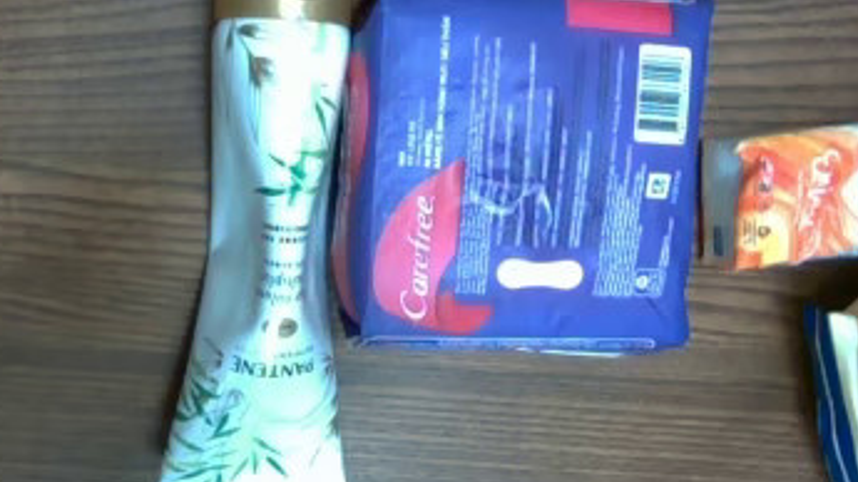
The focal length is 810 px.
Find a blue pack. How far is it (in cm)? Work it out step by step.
Position in the image: (516, 172)
Edges: (345, 156), (697, 183)
Span in pixels = sqrt((697 - 345)^2 + (183 - 156)^2) = 353 px
Real span ≈ 12.1 cm
Distance from the camera = focal length * real span / span in pixels = 810 * 12.1 / 353 = 27.8 cm
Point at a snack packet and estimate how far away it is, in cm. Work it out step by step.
Position in the image: (804, 190)
Edges: (801, 133), (816, 256)
Span in pixels = sqrt((816 - 801)^2 + (256 - 133)^2) = 124 px
Real span ≈ 4.9 cm
Distance from the camera = focal length * real span / span in pixels = 810 * 4.9 / 124 = 32.0 cm
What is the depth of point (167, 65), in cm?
30.7
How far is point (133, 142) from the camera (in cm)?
31.0
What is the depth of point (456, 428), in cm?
33.9
